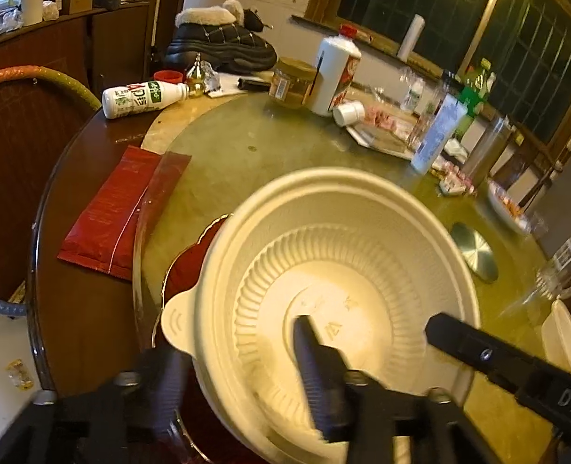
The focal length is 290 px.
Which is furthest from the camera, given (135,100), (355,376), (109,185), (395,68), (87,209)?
(395,68)

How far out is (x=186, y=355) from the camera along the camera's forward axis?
0.088m

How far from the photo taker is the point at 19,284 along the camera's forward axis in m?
0.797

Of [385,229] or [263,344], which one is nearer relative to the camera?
[263,344]

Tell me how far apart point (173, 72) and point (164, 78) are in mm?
37

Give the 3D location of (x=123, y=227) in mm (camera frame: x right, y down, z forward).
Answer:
(-150, -6, 241)

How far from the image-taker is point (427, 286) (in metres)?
0.156

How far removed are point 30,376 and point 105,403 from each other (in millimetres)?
1045

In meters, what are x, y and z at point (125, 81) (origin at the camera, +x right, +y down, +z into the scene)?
(-0.778, -0.790, 1.170)

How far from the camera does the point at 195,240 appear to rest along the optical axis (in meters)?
0.273

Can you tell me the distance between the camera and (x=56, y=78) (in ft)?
2.215

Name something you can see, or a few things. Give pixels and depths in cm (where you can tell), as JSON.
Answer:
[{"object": "window", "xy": [467, 20]}, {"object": "white bowl", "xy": [340, 269], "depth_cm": 16.3}]

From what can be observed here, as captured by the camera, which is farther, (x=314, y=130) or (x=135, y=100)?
(x=314, y=130)

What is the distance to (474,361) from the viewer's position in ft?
0.360

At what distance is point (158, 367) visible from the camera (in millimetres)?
79

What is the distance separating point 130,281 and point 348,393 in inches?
8.44

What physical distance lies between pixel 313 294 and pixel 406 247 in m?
0.063

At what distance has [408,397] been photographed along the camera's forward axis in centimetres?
7.6
